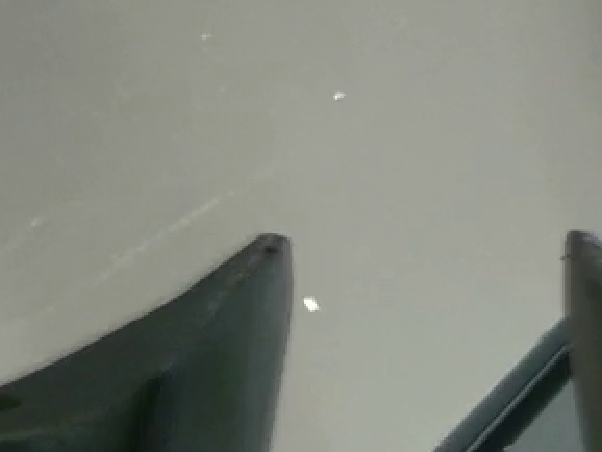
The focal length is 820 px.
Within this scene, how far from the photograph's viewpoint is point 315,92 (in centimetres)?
33.5

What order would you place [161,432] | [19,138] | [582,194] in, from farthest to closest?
[582,194] > [19,138] > [161,432]

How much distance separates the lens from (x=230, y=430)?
0.11m

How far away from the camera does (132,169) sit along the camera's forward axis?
297 mm

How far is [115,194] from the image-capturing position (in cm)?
29.6

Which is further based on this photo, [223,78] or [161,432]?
[223,78]

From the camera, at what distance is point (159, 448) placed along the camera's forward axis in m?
0.08

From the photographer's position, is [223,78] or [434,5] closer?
[223,78]

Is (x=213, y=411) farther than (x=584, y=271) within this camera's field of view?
No

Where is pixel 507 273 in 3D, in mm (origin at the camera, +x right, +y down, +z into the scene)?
(111, 26, 433)

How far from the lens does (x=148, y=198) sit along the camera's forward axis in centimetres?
30.3

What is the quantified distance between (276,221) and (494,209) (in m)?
0.14

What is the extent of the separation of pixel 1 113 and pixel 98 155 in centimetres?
3.5

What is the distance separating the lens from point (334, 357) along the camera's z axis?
0.37 meters

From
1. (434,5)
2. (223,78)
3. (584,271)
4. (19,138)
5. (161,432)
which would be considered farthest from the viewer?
(434,5)

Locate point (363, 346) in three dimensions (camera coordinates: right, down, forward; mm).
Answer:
(30, 55, 381)

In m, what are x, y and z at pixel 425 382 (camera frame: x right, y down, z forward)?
(0.063, 0.078, 0.411)

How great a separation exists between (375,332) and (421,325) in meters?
0.03

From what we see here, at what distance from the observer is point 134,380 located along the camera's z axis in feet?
0.28

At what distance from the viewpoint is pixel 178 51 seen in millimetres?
297

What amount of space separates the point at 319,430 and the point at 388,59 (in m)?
0.17

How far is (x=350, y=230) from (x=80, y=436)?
298 mm

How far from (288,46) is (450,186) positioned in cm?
11.8
